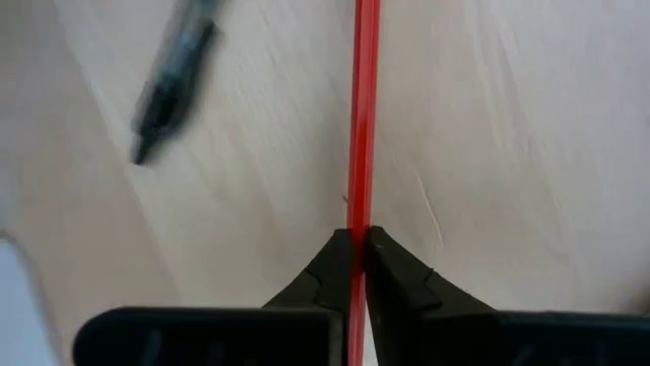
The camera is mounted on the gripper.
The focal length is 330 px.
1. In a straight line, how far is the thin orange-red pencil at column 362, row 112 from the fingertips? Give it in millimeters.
44 mm away.
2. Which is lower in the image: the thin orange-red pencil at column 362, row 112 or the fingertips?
The fingertips are lower in the image.
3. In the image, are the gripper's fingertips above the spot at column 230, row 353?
Yes.
